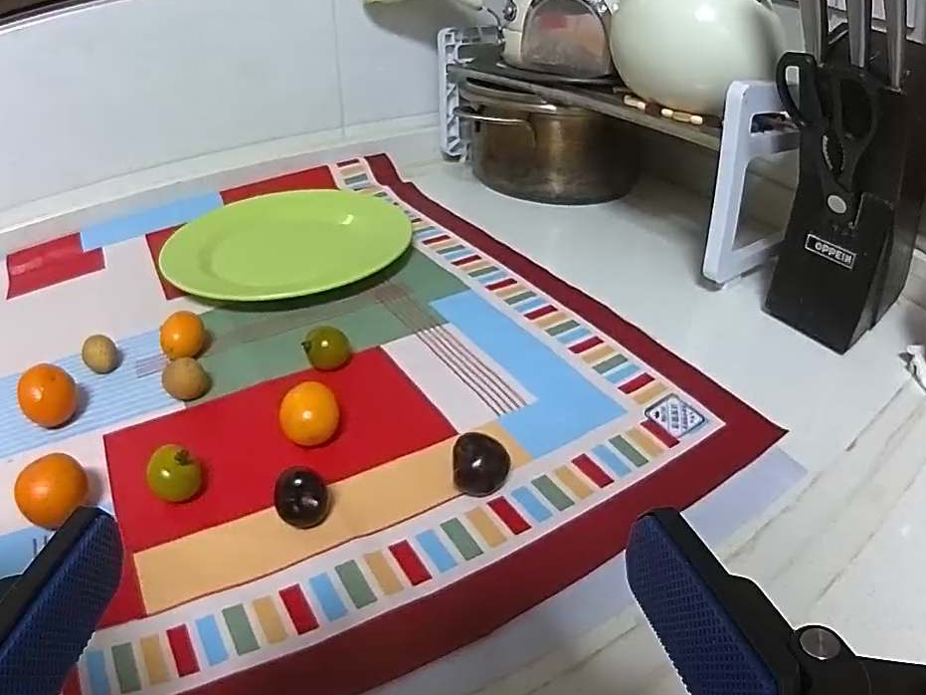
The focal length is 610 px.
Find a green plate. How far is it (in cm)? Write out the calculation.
Pixel: (285, 242)
Edges: (158, 266), (410, 224)
Size in pixels = √((410 - 158)² + (266 - 224)²) = 255 px
True size ≈ 22.2 cm
Depth = focal length · true size / size in pixels = 610 · 22.2 / 255 = 53.1 cm
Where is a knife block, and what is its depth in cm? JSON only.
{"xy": [838, 278], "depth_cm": 34.7}
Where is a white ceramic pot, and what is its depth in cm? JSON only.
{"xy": [694, 26], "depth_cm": 37.4}
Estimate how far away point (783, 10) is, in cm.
45.0
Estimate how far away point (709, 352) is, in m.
0.377
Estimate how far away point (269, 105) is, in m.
0.638
